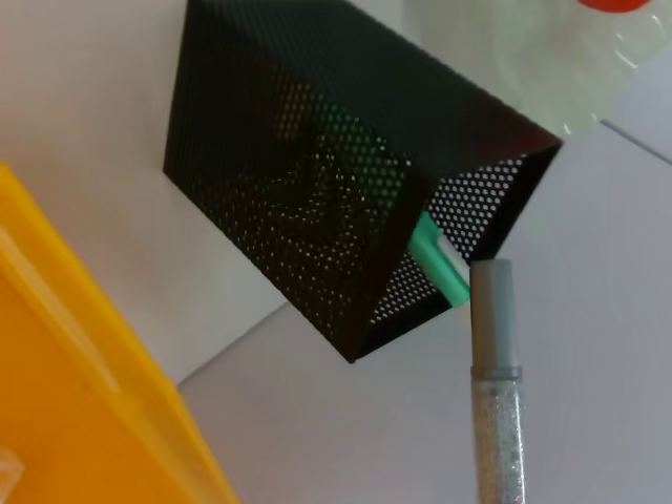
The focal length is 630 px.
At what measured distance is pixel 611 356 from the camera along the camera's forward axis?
0.354 m

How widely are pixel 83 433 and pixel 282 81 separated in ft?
0.615

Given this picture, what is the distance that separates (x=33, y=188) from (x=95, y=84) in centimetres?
4.1

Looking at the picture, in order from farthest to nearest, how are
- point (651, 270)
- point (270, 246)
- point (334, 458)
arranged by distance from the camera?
point (651, 270) → point (334, 458) → point (270, 246)

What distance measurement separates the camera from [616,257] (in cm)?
39.0

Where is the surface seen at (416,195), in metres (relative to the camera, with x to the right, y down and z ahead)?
(0.019, -0.015, 0.165)

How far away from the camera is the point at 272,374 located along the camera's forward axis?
0.360m

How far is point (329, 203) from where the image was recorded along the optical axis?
188mm

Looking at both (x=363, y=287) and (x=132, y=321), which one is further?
(x=132, y=321)

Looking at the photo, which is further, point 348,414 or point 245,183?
point 348,414

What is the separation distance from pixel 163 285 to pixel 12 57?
0.133 m

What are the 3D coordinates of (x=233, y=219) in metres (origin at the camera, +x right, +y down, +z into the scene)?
(-0.038, -0.012, 0.224)

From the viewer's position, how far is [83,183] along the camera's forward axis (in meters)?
0.225

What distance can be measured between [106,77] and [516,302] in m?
0.262

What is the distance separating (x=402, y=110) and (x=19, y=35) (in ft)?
0.358

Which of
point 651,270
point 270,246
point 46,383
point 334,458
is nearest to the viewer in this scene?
point 270,246

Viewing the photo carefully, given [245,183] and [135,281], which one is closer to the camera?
[245,183]

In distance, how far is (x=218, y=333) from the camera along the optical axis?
1.163ft

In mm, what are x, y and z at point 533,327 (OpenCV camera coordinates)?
(110, 42, 368)

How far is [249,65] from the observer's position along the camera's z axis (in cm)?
19.7

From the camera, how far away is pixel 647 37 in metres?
0.388

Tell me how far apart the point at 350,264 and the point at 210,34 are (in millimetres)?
88

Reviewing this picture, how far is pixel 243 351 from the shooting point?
0.369 meters
